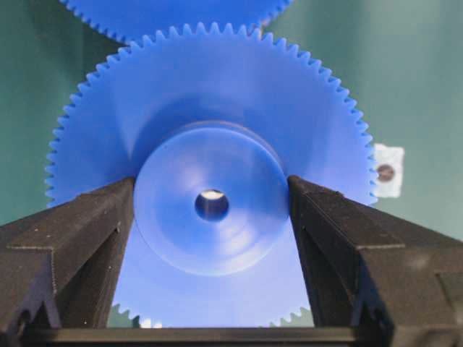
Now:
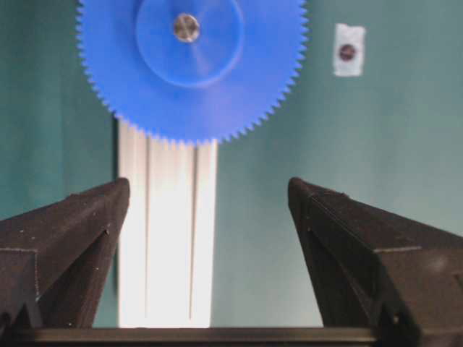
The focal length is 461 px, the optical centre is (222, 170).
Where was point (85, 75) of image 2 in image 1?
hidden
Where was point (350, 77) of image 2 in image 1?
[388, 198]
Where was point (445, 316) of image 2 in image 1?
on the gripper
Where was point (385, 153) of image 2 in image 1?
hidden
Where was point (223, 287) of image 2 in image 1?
out of view
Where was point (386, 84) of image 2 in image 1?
[427, 206]
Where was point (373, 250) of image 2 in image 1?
on the gripper
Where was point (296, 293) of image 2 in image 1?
out of view
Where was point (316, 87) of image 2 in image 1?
hidden
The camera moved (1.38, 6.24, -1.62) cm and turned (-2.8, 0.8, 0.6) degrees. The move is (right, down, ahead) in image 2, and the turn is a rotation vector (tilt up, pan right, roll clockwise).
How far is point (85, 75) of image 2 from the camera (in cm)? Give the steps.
In image 1: hidden, so can't triangulate
Estimated depth ~ 29.9 cm
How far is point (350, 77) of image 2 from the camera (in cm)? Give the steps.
In image 1: (388, 198)
Lens distortion: small
With the camera's turn undone = (388, 198) rotated by (2.8, -0.8, -0.6) degrees = (381, 174)
Shift in y = 174 - 77 = 97 px
Pixels from centre = 174 - 170 = 4 px
Depth = (focal length * move down - pixels from centre * move ahead) / shift = (461 * 6.24 - 4 * (-1.62)) / 97 = (2876.64 - (-6.48)) / 97 = 2883.12 / 97 = 29.7 cm
